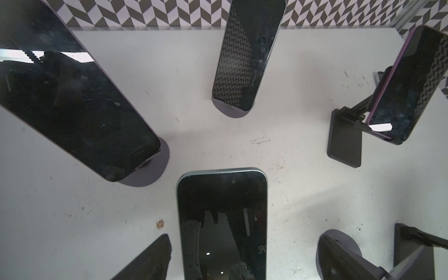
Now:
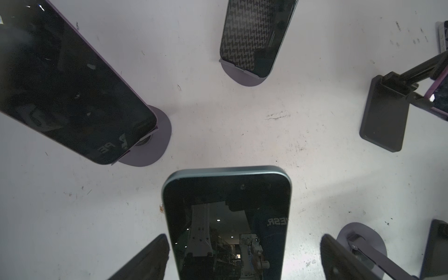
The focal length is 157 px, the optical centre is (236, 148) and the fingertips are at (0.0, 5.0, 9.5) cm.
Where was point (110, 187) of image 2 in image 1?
[110, 207]
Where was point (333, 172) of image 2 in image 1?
[309, 186]
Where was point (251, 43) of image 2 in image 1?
[235, 84]
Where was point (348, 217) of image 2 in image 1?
[326, 225]
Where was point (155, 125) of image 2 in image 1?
[159, 148]
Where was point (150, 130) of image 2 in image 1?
[154, 153]
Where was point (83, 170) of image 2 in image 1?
[85, 192]
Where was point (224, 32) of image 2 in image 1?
[215, 76]
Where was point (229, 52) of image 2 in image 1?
[216, 91]
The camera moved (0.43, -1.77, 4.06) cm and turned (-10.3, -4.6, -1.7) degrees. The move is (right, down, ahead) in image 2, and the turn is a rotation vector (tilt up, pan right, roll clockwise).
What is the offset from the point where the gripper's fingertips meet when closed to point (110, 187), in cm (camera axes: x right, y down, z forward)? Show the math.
Match in image 1: (110, 207)
Lens distortion: small
With the camera's turn undone = (110, 207) rotated by (10.3, 4.6, 1.7) degrees = (133, 171)
Disparity in x = 133 − 110 = 23 px
Pixels from centre = 133 − 236 = -103 px
Depth = (focal length × move right − pixels from centre × move ahead) / disparity = (157 × 0.43 − (-103) × 4.06) / 23 = (67.51 − (-418.18)) / 23 = 485.69 / 23 = 21.1 cm
Right of the camera ≈ -17.1 cm
Down from the camera ≈ 4.8 cm
From the fingertips = (right, down, depth) − fingertips = (-17.1, 4.8, 21.1) − (0.0, 5.0, 9.5) = (-17.1, -0.2, 11.6) cm
Between the fingers? no
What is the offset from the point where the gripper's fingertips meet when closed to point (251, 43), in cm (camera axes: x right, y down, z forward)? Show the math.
Match in image 1: (235, 84)
Lens distortion: small
With the camera's turn undone = (235, 84) rotated by (10.3, 4.6, 1.7) degrees = (251, 48)
Disparity in y = 48 − 43 = 5 px, too small to triangulate
Depth by eye ≈ 21.1 cm
Right of the camera ≈ 2.0 cm
Down from the camera ≈ -13.3 cm
From the fingertips = (right, down, depth) − fingertips = (2.0, -13.3, 21.1) − (0.0, 5.0, 9.5) = (2.0, -18.3, 11.6) cm
Between the fingers? no
